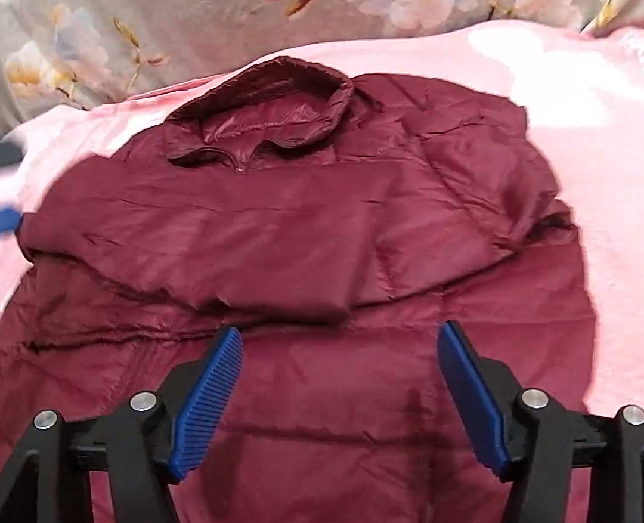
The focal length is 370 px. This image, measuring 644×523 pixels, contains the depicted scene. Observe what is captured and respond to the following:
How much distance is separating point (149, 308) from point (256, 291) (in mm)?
82

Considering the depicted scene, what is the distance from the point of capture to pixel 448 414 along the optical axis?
0.14m

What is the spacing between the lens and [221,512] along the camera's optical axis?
0.423ft

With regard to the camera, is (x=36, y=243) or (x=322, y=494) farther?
(x=36, y=243)

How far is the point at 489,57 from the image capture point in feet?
1.30

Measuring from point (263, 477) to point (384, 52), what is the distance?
0.50m

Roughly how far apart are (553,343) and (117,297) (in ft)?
0.88

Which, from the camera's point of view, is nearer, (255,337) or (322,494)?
(322,494)

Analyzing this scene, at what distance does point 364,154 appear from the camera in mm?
276

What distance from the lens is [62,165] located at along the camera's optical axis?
0.46 metres

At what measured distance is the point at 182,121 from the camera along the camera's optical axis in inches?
16.12

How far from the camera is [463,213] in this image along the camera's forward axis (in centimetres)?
20.4

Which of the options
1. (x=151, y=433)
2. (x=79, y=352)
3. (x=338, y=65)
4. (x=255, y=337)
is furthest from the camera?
(x=338, y=65)

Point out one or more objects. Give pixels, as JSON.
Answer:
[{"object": "maroon jacket", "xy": [279, 260]}]

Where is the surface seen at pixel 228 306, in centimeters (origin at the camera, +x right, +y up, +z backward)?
(-5.3, -2.6, -20.3)

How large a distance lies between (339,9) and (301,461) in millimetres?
548

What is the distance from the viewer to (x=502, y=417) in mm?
71

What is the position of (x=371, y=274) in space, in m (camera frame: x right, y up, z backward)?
(0.027, -0.007, -0.202)
